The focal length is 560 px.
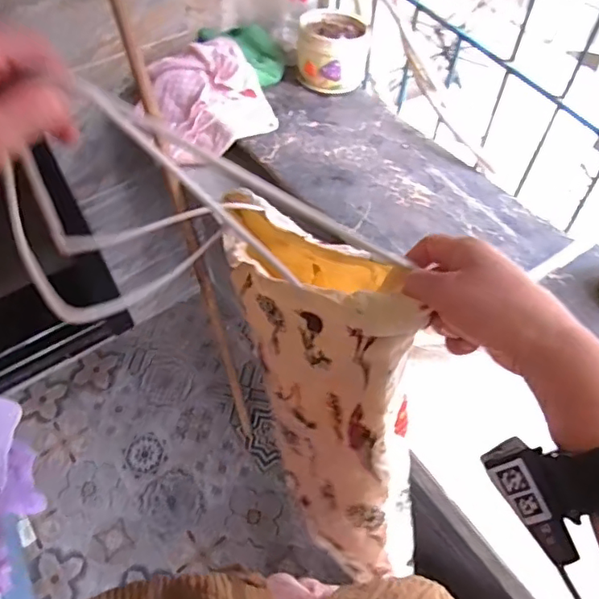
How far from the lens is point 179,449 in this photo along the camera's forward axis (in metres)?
1.495

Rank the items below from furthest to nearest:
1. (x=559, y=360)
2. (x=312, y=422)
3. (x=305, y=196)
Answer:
(x=305, y=196) → (x=312, y=422) → (x=559, y=360)

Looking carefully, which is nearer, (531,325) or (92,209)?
(531,325)

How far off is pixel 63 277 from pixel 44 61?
123.6 centimetres

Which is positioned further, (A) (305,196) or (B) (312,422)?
(A) (305,196)

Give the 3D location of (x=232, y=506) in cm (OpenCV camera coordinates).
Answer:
(-16.1, 50.2, 137.9)

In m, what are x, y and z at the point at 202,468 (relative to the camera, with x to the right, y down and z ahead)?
(-0.244, 0.430, 1.450)

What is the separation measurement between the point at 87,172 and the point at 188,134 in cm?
32.5

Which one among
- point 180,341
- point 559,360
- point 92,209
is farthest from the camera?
point 180,341

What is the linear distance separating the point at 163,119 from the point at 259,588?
2.866 feet

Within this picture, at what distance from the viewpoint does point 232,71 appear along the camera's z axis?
1.054 meters

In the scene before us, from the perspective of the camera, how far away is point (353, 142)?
40.75 inches

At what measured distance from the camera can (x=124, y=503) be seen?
4.666ft

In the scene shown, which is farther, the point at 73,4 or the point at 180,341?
the point at 180,341

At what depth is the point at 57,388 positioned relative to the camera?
1555mm

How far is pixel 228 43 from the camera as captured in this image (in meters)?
1.109

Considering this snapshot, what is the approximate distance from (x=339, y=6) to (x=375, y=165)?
0.422 meters

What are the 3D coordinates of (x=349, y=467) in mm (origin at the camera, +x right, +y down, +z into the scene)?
(41, 137, 460)

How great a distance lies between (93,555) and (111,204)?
0.820 metres

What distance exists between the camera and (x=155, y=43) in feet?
3.611

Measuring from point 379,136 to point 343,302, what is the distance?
2.485 ft

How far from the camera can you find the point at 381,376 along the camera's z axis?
391mm

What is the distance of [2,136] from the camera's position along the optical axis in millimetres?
299
